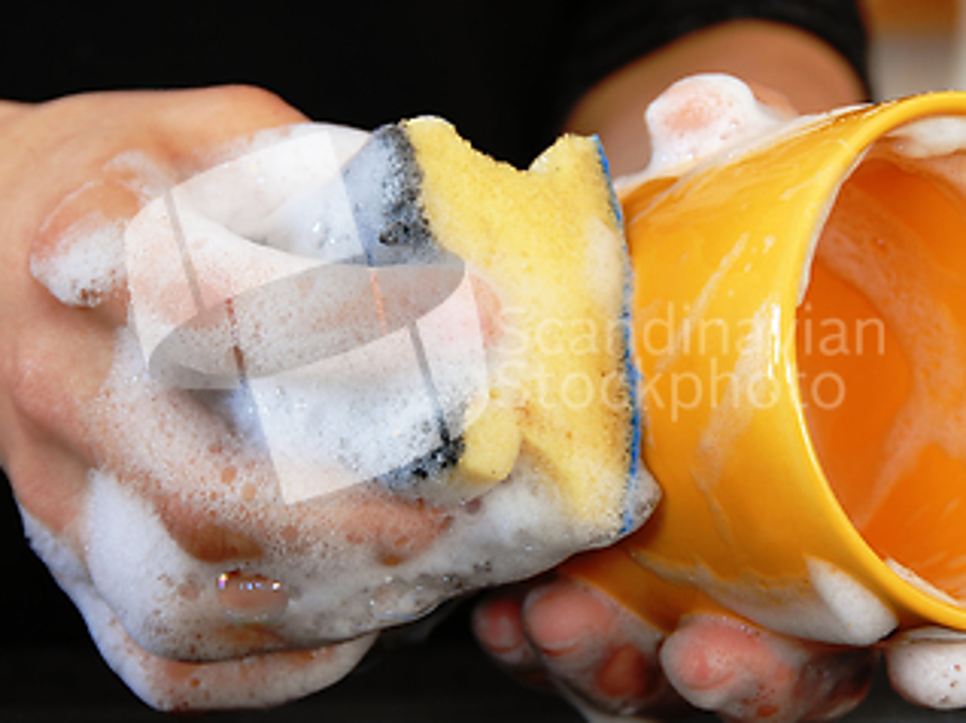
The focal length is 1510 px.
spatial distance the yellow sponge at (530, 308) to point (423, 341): 1.7 centimetres
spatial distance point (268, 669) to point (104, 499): 4.8 centimetres
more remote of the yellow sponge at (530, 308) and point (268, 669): point (268, 669)
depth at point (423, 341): 21.8 centimetres
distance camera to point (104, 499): 23.8 centimetres
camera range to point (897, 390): 27.9 centimetres
